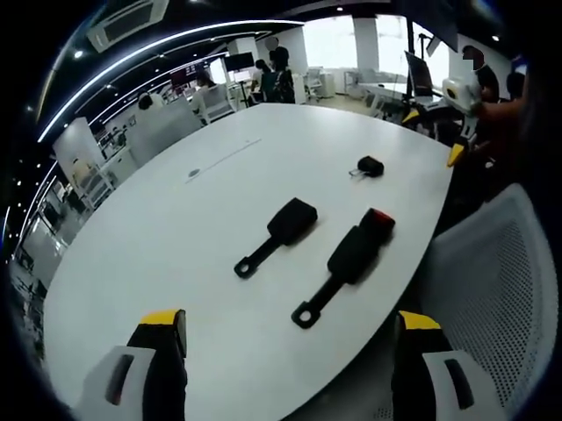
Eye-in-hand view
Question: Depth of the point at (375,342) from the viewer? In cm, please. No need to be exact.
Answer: 18 cm or so.

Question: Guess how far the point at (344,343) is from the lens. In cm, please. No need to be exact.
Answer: It's about 18 cm away.

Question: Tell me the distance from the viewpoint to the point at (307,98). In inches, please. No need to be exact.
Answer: 135 in, roughly.

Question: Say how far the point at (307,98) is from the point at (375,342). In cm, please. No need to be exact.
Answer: They're about 437 cm apart.

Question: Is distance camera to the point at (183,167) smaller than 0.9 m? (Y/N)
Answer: Y.

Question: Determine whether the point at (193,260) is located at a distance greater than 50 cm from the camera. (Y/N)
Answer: N.

